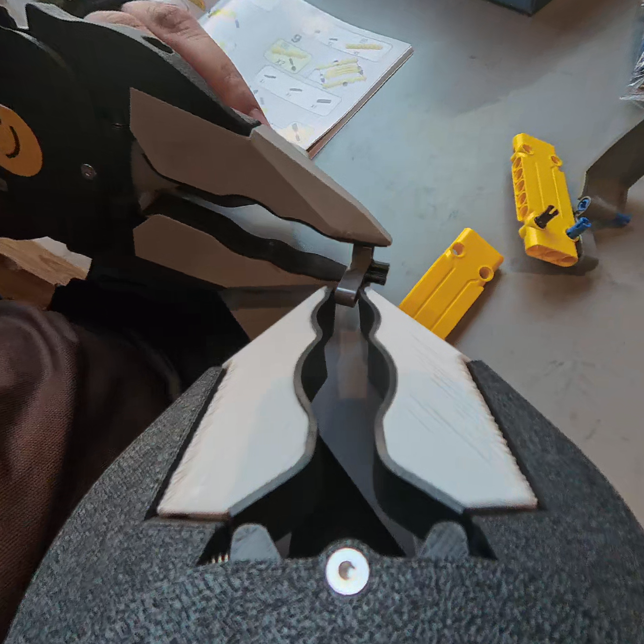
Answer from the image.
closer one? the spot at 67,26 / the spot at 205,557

spot at 205,557

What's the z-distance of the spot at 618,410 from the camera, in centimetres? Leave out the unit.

13.6

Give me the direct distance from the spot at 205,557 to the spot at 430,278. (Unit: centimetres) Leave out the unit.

13.5

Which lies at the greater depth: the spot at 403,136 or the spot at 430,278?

spot at 403,136

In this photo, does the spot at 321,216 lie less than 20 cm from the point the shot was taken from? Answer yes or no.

yes

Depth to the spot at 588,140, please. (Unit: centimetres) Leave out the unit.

18.6

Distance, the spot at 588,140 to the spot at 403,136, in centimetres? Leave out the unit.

9.7

